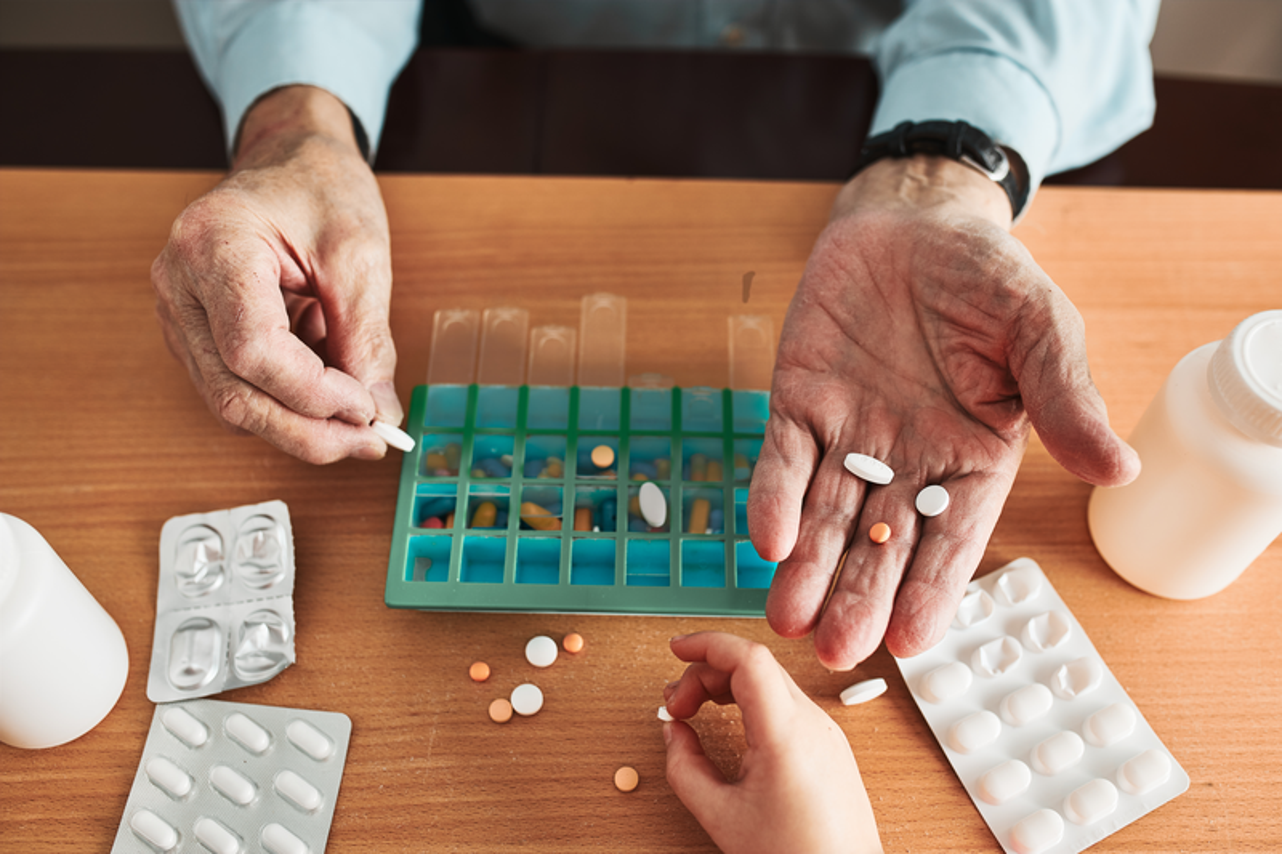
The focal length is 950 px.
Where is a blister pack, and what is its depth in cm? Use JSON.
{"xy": [223, 601], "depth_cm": 35.9}
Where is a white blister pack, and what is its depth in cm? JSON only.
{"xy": [1039, 718], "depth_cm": 33.5}
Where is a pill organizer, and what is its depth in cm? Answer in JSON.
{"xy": [579, 503], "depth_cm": 38.3}
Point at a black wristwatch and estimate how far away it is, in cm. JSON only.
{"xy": [954, 149], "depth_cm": 43.3}
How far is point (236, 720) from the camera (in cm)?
33.5
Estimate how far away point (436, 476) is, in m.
0.383
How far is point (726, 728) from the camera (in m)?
0.337
